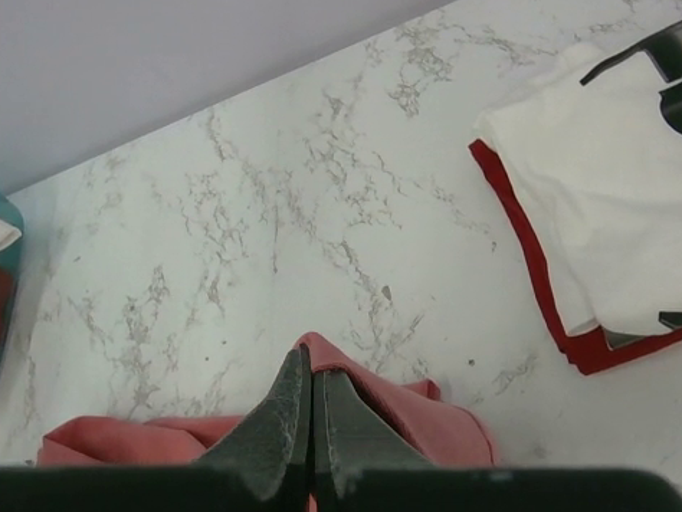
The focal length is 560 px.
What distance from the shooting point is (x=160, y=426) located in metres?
0.492

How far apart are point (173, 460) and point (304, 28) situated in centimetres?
46.8

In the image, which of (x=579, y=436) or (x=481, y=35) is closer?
(x=579, y=436)

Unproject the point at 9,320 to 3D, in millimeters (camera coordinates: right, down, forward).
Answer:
(-424, 82, 696)

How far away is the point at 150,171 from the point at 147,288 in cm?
17.5

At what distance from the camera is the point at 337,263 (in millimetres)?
508

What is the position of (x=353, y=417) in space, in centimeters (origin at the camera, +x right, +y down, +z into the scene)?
(0.2, 2.8, 9.7)

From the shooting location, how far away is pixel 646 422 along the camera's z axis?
345 millimetres

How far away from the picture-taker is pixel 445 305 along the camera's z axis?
1.449 feet

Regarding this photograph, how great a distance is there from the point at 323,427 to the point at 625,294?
0.884 feet

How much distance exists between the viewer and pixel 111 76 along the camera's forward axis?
26.67 inches

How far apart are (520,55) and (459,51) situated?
6.2cm

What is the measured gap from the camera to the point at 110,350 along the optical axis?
0.589 metres

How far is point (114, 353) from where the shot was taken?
58.4 centimetres

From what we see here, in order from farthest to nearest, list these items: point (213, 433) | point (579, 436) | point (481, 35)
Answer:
point (481, 35), point (213, 433), point (579, 436)

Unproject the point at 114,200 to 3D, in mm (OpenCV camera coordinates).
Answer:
(-291, -71, 715)

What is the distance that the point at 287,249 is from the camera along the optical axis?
0.543 meters

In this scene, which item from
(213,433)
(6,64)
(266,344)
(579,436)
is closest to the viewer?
(579,436)

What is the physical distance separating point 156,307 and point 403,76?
0.350 meters

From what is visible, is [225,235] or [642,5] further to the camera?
[225,235]

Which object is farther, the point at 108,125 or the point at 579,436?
the point at 108,125

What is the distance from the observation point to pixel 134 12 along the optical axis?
60.5cm

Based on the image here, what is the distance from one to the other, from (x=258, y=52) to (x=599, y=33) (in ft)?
1.172
